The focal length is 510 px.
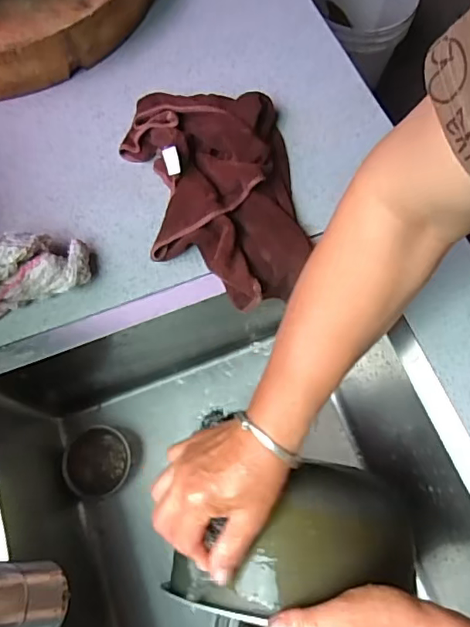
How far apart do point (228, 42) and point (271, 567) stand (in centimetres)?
53.2

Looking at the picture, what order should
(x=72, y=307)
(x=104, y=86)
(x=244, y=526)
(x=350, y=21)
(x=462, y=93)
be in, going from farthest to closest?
(x=350, y=21) > (x=104, y=86) > (x=72, y=307) > (x=244, y=526) > (x=462, y=93)

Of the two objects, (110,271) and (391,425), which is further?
(391,425)

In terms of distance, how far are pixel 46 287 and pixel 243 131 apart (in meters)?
0.237

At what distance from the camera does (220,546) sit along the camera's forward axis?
1.368ft

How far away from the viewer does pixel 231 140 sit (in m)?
0.483

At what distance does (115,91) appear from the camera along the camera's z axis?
0.547 metres

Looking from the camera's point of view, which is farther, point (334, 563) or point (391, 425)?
point (391, 425)

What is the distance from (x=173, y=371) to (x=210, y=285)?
0.692ft

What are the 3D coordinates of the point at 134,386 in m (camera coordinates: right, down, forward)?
(-0.130, 0.083, 0.659)

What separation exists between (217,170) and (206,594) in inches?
14.19

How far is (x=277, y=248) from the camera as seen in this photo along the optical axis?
483 millimetres

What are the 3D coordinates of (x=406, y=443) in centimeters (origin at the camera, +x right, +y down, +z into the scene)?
(16.6, 12.0, 54.3)

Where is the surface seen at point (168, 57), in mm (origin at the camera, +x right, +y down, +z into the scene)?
(-79, -302, 557)

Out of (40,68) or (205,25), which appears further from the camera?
(205,25)

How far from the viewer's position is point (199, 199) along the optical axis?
0.475 metres

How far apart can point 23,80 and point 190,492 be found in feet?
1.477

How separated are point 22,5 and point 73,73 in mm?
84

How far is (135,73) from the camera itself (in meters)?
0.550

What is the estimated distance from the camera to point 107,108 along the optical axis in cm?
54.2

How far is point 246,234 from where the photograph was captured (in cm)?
48.4

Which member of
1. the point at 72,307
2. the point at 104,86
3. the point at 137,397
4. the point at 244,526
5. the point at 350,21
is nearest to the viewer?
the point at 244,526

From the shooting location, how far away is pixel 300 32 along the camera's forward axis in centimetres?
57.3
